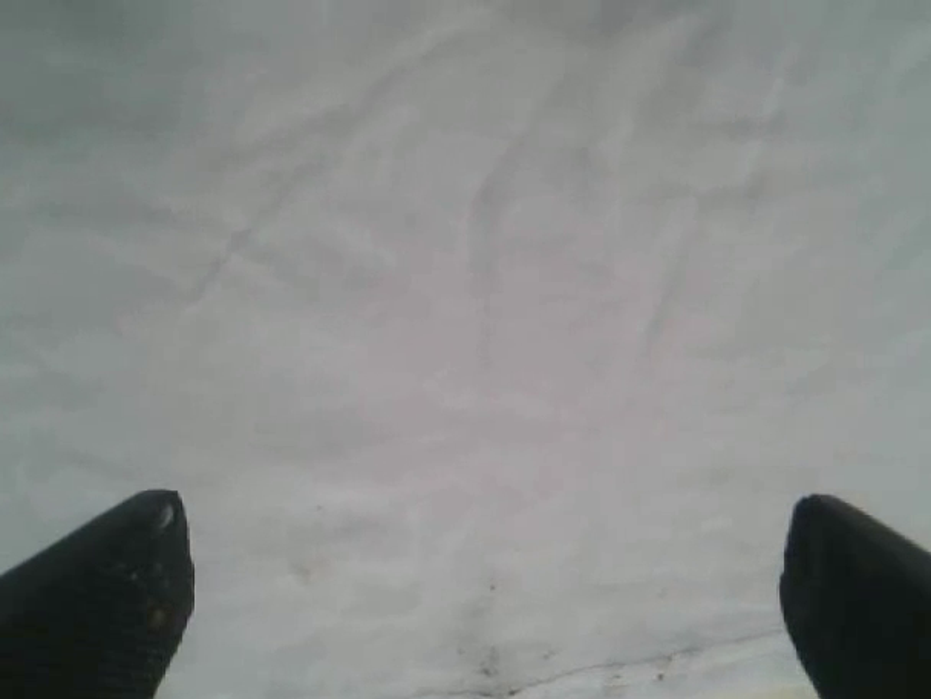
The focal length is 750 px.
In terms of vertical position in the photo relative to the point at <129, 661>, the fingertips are further up.
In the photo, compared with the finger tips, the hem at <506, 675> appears lower.
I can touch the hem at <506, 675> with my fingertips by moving 0.4 centimeters to the right, 8.6 centimeters down and 6.3 centimeters forward.
